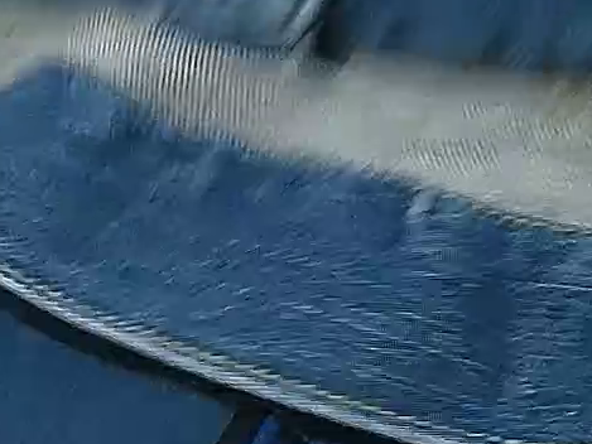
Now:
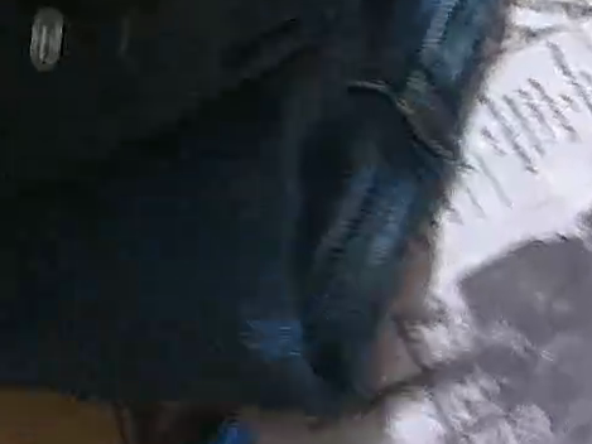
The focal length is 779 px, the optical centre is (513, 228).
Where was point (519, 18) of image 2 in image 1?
out of view
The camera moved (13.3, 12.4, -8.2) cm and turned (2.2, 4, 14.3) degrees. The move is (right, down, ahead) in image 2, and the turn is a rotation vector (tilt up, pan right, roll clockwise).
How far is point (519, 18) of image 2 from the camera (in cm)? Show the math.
Same point in image 1: out of view, so can't triangulate
Estimated depth ≈ 21.3 cm
